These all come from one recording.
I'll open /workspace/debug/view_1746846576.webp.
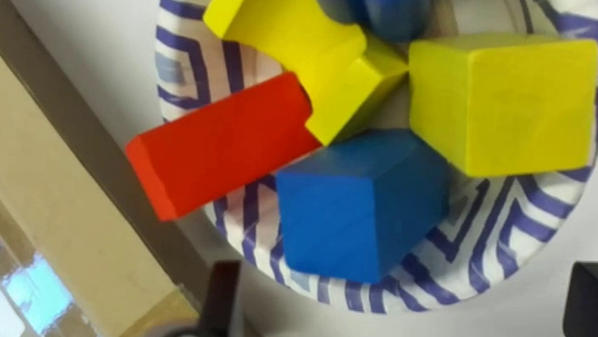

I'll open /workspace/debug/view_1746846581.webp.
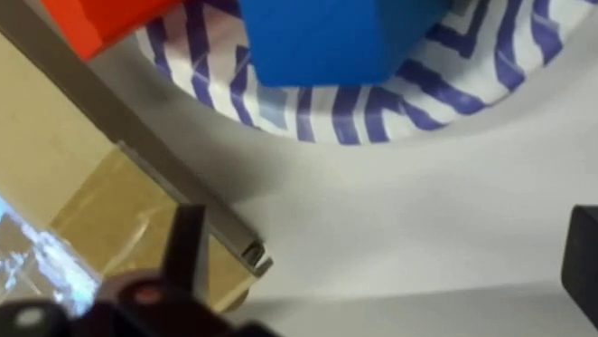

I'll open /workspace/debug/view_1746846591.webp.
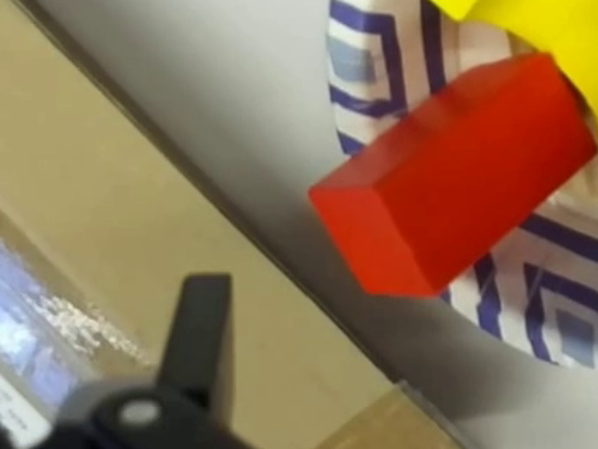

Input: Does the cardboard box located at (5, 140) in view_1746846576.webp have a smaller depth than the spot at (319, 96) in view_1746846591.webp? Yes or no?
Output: Yes.
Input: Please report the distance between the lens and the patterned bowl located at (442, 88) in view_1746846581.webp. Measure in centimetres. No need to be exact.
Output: 16 cm.
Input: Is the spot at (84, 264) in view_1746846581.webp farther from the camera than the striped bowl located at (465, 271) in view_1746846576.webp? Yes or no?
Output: Yes.
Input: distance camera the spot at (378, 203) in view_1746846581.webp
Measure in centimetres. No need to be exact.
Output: 23 cm.
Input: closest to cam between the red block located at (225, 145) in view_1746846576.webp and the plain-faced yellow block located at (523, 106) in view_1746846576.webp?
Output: The plain-faced yellow block.
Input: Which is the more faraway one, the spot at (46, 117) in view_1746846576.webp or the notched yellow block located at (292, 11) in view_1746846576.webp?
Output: The spot at (46, 117) in view_1746846576.webp.
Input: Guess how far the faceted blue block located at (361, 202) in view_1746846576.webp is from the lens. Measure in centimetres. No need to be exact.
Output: 15 cm.
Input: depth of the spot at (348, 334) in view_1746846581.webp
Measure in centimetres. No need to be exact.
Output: 26 cm.
